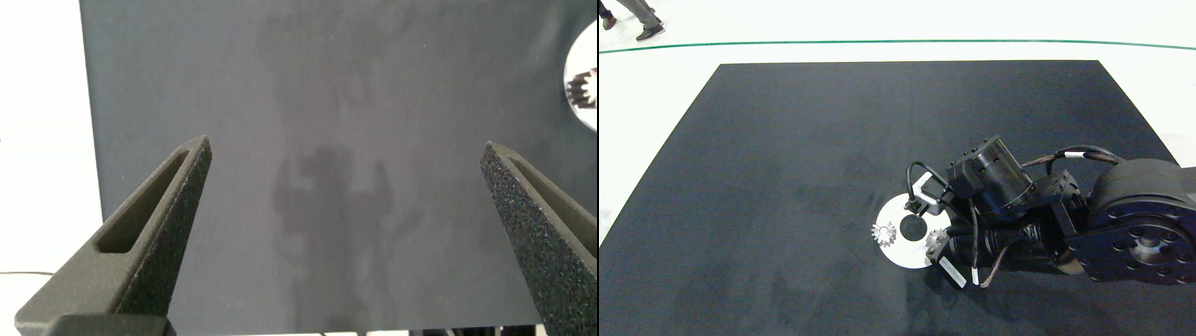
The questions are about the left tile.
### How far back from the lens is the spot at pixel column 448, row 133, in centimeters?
39.6 cm

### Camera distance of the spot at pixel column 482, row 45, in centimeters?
38.5 cm

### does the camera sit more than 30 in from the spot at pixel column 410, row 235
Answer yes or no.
No

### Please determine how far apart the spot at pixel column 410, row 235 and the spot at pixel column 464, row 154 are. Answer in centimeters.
11.2 cm

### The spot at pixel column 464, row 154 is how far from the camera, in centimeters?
39.6 cm

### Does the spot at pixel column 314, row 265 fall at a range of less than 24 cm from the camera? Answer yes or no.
No

